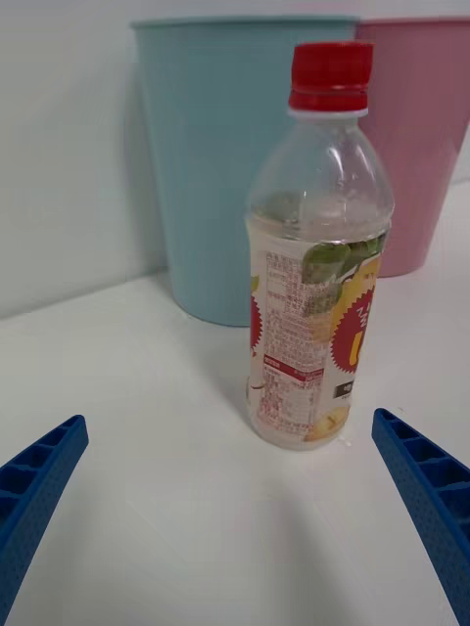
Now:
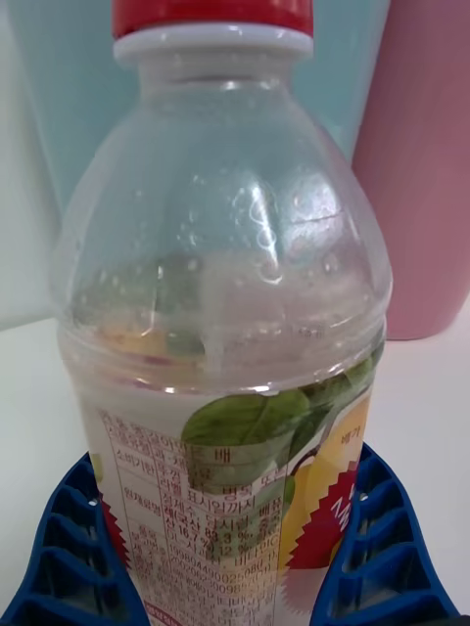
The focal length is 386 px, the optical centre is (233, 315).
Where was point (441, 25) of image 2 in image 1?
[382, 65]
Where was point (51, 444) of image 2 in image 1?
[160, 344]
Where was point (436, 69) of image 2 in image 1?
[382, 89]
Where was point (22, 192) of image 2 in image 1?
[119, 188]
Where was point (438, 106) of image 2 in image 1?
[387, 110]
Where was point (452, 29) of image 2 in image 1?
[388, 67]
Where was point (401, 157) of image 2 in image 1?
[369, 144]
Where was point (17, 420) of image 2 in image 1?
[132, 335]
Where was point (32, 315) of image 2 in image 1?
[120, 279]
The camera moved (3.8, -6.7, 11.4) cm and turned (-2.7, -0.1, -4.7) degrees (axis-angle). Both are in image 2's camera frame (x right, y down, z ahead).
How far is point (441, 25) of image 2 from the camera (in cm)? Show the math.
Match in image 1: (382, 65)
Lens distortion: small
Corrected for the turn = (382, 65) rotated by (2.7, 0.1, 4.7) degrees = (409, 52)
Disparity in x = 409 - 441 = -32 px
Pixels from centre = 409 - 233 = 176 px
Depth = (focal length × move right - pixels from centre × move ahead) / disparity = (386 × 3.8 - 176 × 11.4) / (-32) = (1466.8 - 2006.4) / (-32) = -539.6 / (-32) = 16.9 cm
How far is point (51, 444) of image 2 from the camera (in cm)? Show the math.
Match in image 1: (160, 344)
Lens distortion: small
Corrected for the turn = (160, 344) rotated by (2.7, 0.1, 4.7) degrees = (159, 320)
Disparity in y = 320 - 444 = -124 px
Pixels from centre = 320 - 315 = 5 px
Depth = (focal length × move down - pixels from centre × move ahead) / disparity = (386 × (-6.7) - 5 × 11.4) / (-124) = (-2586.2 - 57) / (-124) = -2643.2 / (-124) = 21.3 cm
